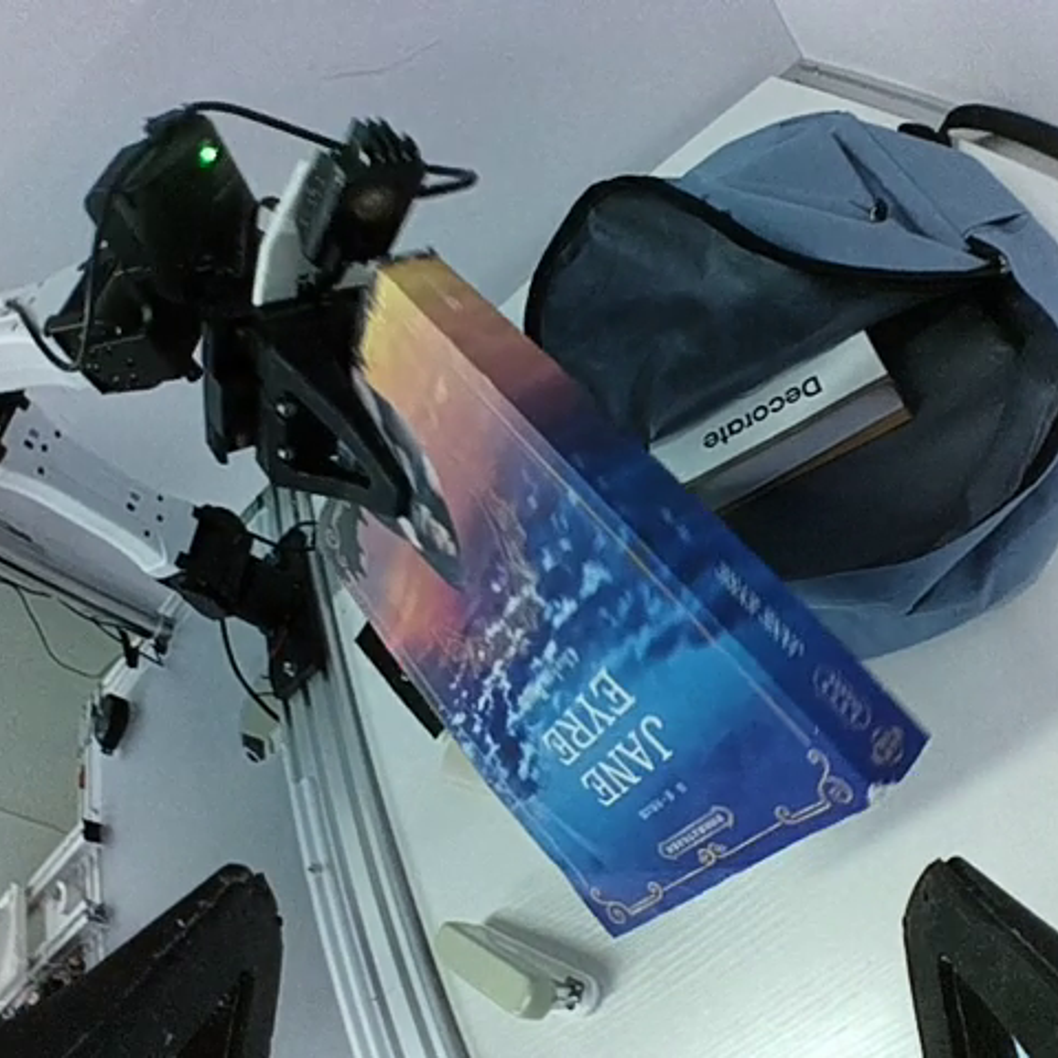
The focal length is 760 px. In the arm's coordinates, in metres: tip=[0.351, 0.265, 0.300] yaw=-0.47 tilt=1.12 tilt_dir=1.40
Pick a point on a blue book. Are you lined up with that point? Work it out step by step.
Blue book: at (666, 717)
Where the gripper would land if it went straight down: (931, 926)
Offset right in the picture ≈ -0.037 m
Offset up in the picture ≈ 0.061 m
Picture right, in the arm's axes = (cos(yaw), sin(yaw)) = (cos(-0.47), sin(-0.47)) = (0.892, -0.453)
Picture up, in the arm's axes = (-sin(yaw), cos(yaw)) = (0.453, 0.892)
Move = offset right * picture right + offset up * picture up = -0.037 * (0.892, -0.453) + 0.061 * (0.453, 0.892) = (-0.005, 0.071) m
Target = tip + move = (0.351, 0.265) + (-0.005, 0.071) = (0.346, 0.336) m
Distance to move = sqrt((-0.005)^2 + 0.071^2) = 0.071 m
Lined up (within 0.02 m)? 0.071 >= 0.02, so no
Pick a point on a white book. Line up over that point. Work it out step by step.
White book: at (838, 397)
Where the gripper would land if it went straight down: (931, 926)
Offset right in the picture ≈ 0.010 m (measured in the arm's xy plane; from this camera angle, the point appears left of the landing spot)
Offset up in the picture ≈ 0.281 m
Picture right, in the arm's axes = (cos(yaw), sin(yaw)) = (cos(-0.47), sin(-0.47)) = (0.892, -0.453)
Picture up, in the arm's axes = (-sin(yaw), cos(yaw)) = (0.453, 0.892)
Move = offset right * picture right + offset up * picture up = 0.010 * (0.892, -0.453) + 0.281 * (0.453, 0.892) = (0.136, 0.246) m
Target = tip + move = (0.351, 0.265) + (0.136, 0.246) = (0.487, 0.511) m
Distance to move = sqrt(0.136^2 + 0.246^2) = 0.281 m
Lined up already (within 0.02 m)? 0.281 >= 0.02, so no
